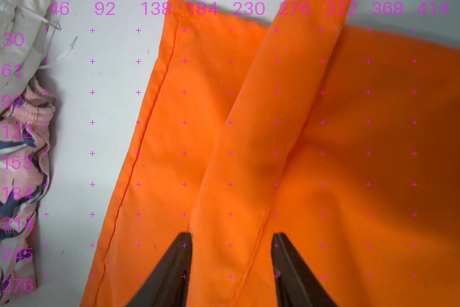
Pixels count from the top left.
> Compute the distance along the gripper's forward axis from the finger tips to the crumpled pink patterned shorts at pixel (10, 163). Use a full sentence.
The axial distance from the jaws to the crumpled pink patterned shorts at pixel (10, 163) is 147 mm.
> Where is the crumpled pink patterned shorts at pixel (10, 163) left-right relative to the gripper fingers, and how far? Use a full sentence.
The sideways correction needed to align the end effector with the crumpled pink patterned shorts at pixel (10, 163) is 289 mm to the left.
